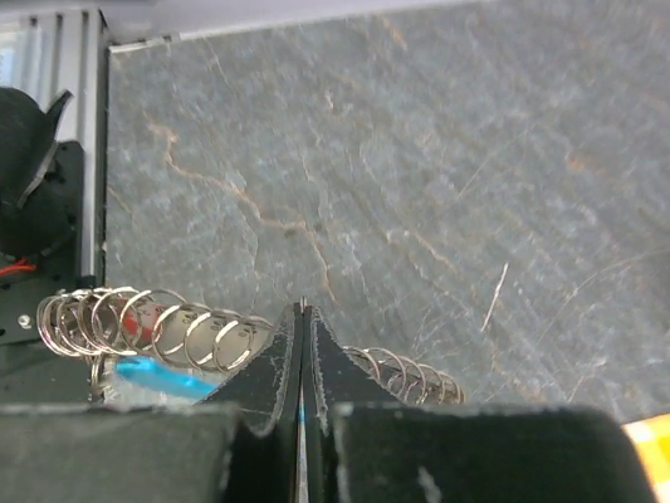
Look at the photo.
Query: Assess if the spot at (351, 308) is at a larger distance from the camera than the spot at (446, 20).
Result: no
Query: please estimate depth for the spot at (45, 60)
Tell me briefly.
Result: 0.518 metres.
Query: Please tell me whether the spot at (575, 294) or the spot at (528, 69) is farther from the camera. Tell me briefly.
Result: The spot at (528, 69) is further away.
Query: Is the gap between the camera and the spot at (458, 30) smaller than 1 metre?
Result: yes
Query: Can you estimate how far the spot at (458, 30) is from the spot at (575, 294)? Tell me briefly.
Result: Somewhere around 0.335 metres.
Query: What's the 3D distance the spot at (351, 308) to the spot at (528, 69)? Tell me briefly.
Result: I'd say 0.344 metres.
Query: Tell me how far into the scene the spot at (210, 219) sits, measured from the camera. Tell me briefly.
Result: Maybe 0.429 metres.
